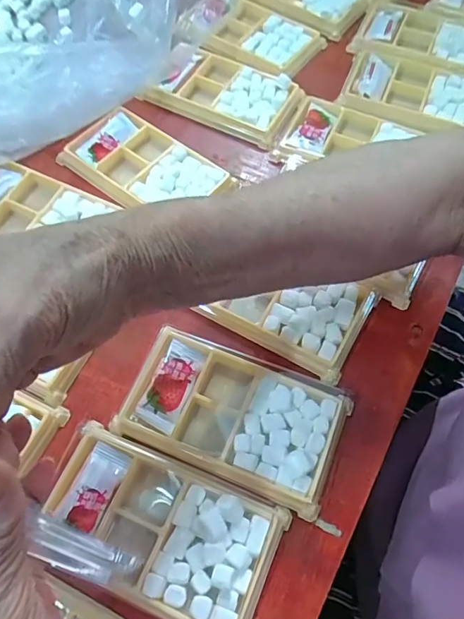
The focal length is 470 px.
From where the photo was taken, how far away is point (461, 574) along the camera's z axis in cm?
28.2

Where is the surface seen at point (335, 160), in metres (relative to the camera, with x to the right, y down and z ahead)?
(0.054, -0.077, 0.249)

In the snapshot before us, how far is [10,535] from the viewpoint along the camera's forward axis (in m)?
0.142

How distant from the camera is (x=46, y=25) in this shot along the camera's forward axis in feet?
1.553

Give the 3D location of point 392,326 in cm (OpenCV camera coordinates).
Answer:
(11.5, 1.3, 34.0)

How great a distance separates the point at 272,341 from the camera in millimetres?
322

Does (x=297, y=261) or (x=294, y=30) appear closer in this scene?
(x=297, y=261)

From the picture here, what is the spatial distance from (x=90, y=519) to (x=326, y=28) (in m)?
0.488

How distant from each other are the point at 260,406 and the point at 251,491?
0.172 ft

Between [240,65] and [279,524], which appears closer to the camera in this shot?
[279,524]

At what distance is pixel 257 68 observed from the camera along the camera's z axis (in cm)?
44.8

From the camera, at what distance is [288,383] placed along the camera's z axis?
0.307 m

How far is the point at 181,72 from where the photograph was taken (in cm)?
44.3

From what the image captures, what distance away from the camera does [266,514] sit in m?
0.269

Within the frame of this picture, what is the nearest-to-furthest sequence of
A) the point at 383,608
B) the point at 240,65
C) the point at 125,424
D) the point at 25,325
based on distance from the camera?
the point at 25,325, the point at 125,424, the point at 383,608, the point at 240,65

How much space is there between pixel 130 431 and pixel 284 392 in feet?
0.334

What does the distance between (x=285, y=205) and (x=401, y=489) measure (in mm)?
316

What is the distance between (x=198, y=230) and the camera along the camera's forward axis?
207mm

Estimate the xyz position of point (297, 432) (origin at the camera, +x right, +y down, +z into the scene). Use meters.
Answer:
(0.041, 0.077, 0.294)

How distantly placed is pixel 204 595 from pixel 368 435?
0.140m

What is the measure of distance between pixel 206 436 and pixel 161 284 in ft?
0.436

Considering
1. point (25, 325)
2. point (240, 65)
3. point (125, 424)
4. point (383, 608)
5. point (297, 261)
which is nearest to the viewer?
point (25, 325)

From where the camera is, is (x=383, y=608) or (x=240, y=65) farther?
(x=240, y=65)
